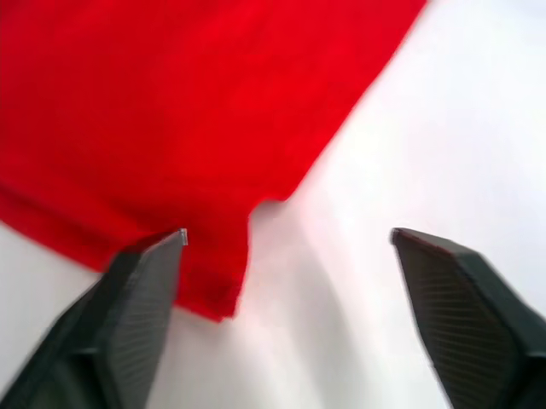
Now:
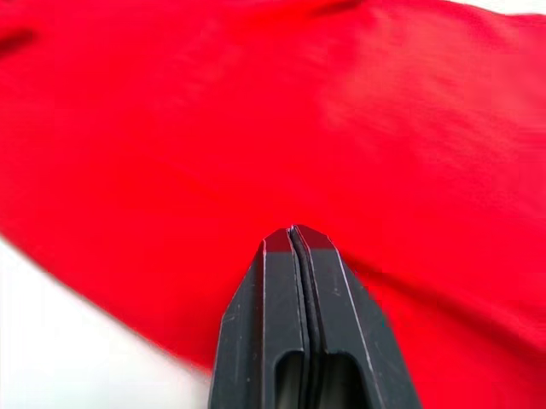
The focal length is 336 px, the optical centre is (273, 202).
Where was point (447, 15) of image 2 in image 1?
out of view
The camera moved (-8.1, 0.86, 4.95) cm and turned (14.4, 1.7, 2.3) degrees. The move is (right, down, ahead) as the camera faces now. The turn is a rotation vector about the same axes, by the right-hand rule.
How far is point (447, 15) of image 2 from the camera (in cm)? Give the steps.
In image 1: out of view, so can't triangulate
Estimated depth ≈ 22.5 cm
